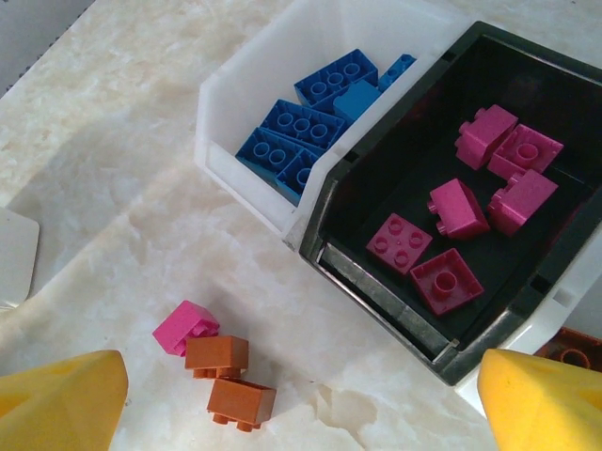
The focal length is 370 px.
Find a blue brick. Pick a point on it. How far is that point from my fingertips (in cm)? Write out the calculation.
Where the fingertips would meet: at (303, 369), depth ~ 9.3 cm
Blue brick: at (326, 84), depth ~ 31.8 cm
Forward = object depth - fingertip depth = 31.8 - 9.3 = 22.5 cm
Right of the fingertips ~ 2.1 cm
Down from the fingertips ~ -16.0 cm
Distance = sqrt(forward**2 + right**2 + down**2) = sqrt(22.5**2 + 2.1**2 + (-16.0)**2) = 27.7 cm
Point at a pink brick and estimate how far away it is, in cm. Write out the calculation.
Location: (482, 136)
Edges: (467, 122), (498, 145)
Span in pixels = sqrt((498 - 467)**2 + (145 - 122)**2) = 39 px
Real span ~ 2.6 cm
Depth = focal length * real span / span in pixels = 370 * 2.6 / 39 = 24.7 cm
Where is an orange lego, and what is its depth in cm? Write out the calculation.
Location: (213, 357)
Edges: (185, 357), (247, 357)
Span in pixels = 247 - 185 = 62 px
Real span ~ 4.0 cm
Depth = focal length * real span / span in pixels = 370 * 4.0 / 62 = 23.9 cm
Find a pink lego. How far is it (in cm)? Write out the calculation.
Location: (452, 201)
Edges: (442, 185), (468, 238)
Span in pixels = sqrt((468 - 442)**2 + (238 - 185)**2) = 59 px
Real span ~ 3.9 cm
Depth = focal length * real span / span in pixels = 370 * 3.9 / 59 = 24.5 cm
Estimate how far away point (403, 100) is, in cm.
21.7
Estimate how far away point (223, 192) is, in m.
0.32
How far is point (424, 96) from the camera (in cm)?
21.8
